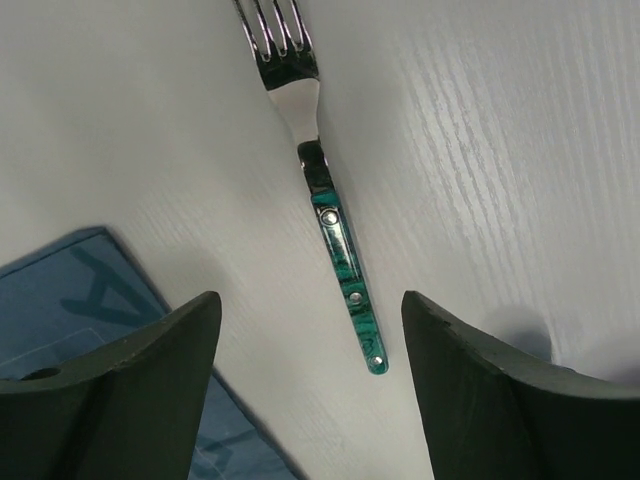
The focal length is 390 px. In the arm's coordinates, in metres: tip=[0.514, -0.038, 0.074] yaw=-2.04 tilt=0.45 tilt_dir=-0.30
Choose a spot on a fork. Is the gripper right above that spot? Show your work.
Fork: pixel (330, 229)
Where the gripper would land: (319, 242)
Error right in the image ≈ 0.006 m
Error up in the image ≈ 0.011 m
Image right, in the arm's axes = (cos(yaw), sin(yaw)) = (cos(-2.04), sin(-2.04)) = (-0.452, -0.892)
Image up, in the arm's axes = (-sin(yaw), cos(yaw)) = (0.892, -0.452)
Move = error right · image right + error up · image up = 0.006 · (-0.452, -0.892) + 0.011 · (0.892, -0.452) = (0.007, -0.010) m
Target = tip + move = (0.514, -0.038) + (0.007, -0.010) = (0.521, -0.048) m
Distance to move = √(0.007² + (-0.010)²) = 0.012 m
Lined up (within 0.02 m)? 0.012 < 0.02, so yes
